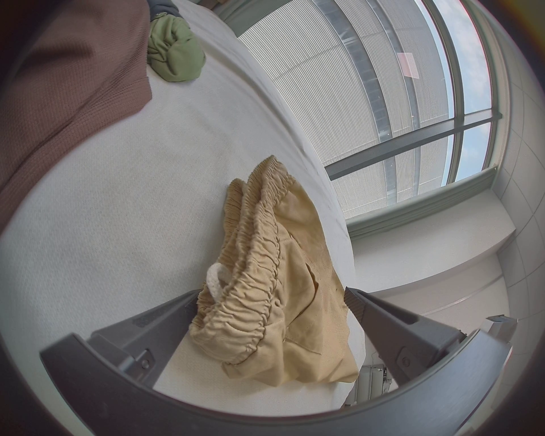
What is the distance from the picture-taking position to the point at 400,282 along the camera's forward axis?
1.321m

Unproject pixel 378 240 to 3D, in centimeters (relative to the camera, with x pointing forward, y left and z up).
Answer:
(168.8, -140.4, -29.2)

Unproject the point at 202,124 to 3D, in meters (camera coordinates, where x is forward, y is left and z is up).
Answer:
(0.144, 0.082, 0.110)

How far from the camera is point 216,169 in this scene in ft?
0.475

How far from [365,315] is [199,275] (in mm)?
114

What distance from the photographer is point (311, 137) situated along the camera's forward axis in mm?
1140

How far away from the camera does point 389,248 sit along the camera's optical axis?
1.564 metres

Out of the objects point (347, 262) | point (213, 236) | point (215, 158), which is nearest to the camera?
point (213, 236)

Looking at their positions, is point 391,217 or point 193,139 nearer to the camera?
point 193,139

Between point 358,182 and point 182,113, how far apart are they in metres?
1.596

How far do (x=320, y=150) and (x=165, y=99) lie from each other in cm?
134.5

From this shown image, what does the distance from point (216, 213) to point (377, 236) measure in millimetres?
2166

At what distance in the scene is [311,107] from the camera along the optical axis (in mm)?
942

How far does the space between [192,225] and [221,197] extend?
0.145 ft

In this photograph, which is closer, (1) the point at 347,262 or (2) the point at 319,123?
(1) the point at 347,262

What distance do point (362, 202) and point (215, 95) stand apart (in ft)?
5.811

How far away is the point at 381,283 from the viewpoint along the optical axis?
144.7cm

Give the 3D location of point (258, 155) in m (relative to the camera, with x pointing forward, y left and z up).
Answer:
(0.230, 0.023, 0.104)

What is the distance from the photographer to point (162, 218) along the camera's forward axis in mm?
88

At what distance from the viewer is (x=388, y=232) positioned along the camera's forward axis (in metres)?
1.644

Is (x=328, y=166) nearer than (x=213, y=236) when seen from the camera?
No

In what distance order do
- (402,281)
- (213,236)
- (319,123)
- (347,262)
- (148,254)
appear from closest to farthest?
(148,254)
(213,236)
(347,262)
(319,123)
(402,281)

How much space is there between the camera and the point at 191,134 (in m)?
0.127
